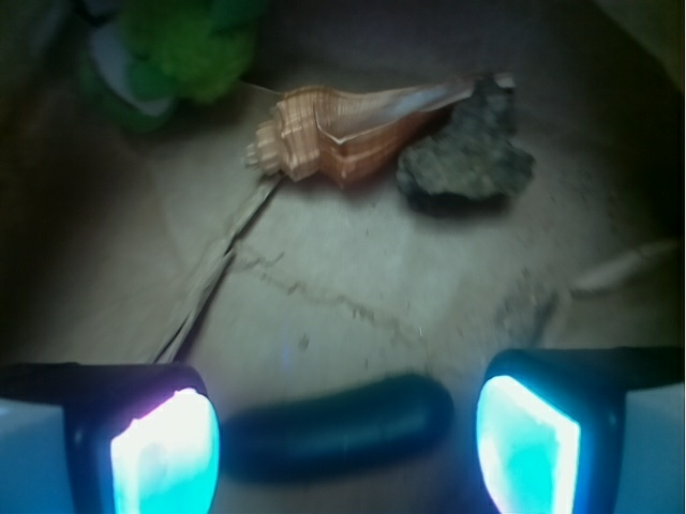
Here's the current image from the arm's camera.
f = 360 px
Work out which of point [638, 31] and point [562, 286] is closer to the camera. Answer in a sentence.
Answer: Point [638, 31] is nearer the lens.
Work out which of point [193, 108] and point [643, 49] is closer to the camera. Answer in a sentence.
Answer: Point [643, 49] is nearer the lens.
Work out how far point [46, 297] is from the camera's viewpoint. Tell me briefly.
Answer: Depth: 0.128 meters.
